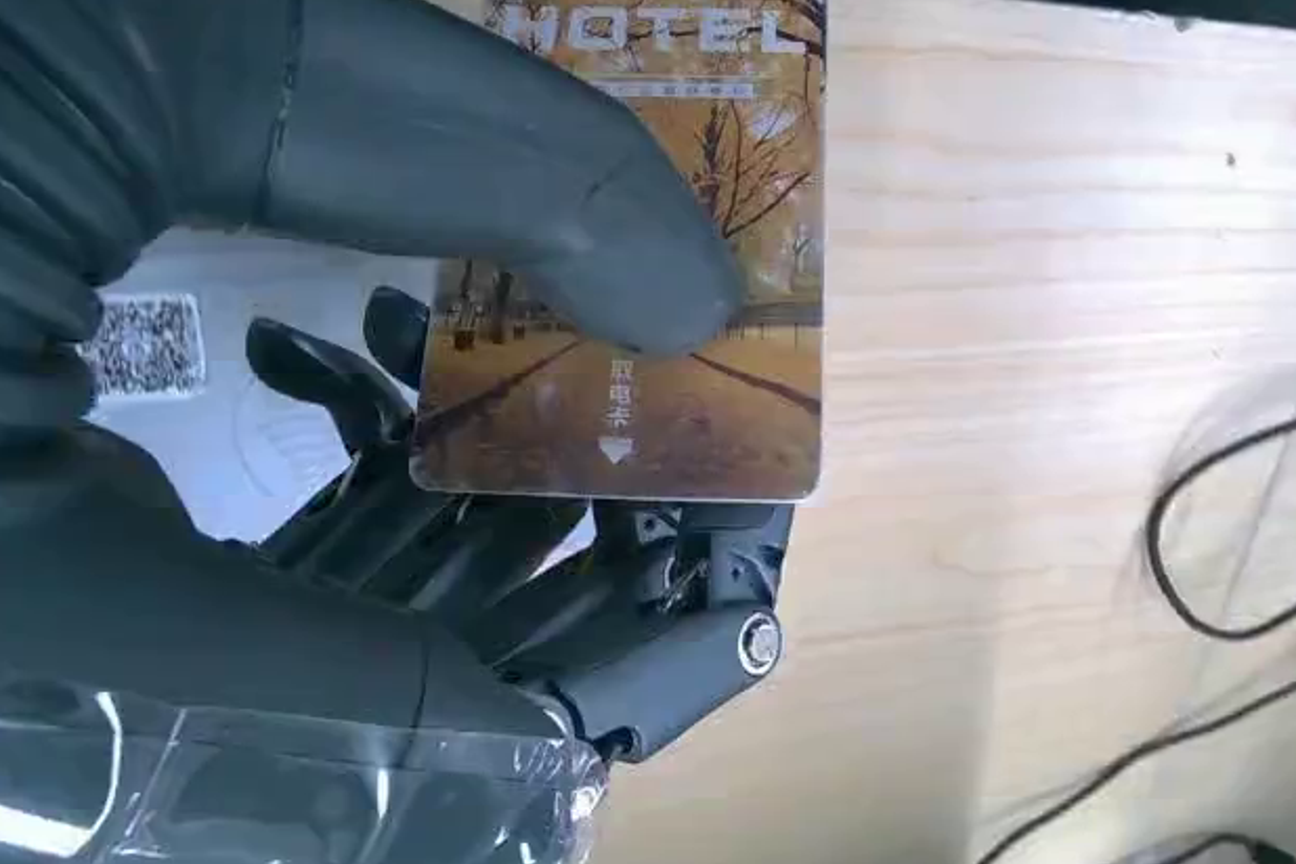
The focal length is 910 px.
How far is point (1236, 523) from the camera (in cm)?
39.7
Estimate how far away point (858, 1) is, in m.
0.230
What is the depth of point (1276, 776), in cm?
53.5
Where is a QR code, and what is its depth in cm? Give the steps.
Position in the image: (147, 349)
Endpoints: (140, 296), (143, 395)
Size in pixels = √((143 - 140)² + (395 - 296)²) = 99 px
Real size ≈ 2.6 cm
Depth = focal length × real size / size in pixels = 910 × 2.6 / 99 = 23.9 cm
